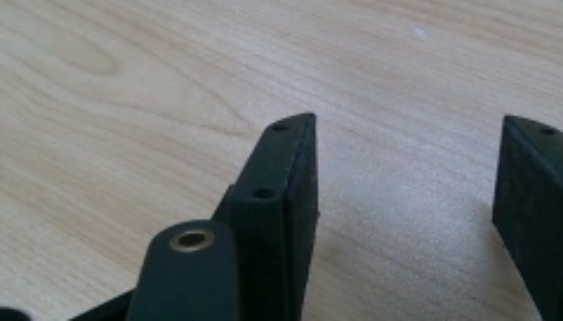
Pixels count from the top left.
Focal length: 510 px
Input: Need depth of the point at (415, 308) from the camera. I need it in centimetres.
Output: Relative to the camera, the point at (415, 308) sits at a depth of 10.2 centimetres.
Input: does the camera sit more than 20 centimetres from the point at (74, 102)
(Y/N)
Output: N
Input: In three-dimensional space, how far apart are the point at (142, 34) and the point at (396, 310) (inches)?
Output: The Euclidean distance from the point at (142, 34) to the point at (396, 310) measures 4.3 inches.
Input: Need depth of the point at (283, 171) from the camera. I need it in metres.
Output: Along the camera's viewing axis, the point at (283, 171) is 0.080 metres out.
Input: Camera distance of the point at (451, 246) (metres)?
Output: The point at (451, 246) sits 0.106 metres from the camera.
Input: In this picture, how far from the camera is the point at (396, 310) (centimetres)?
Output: The distance from the camera to the point at (396, 310) is 10.3 centimetres.
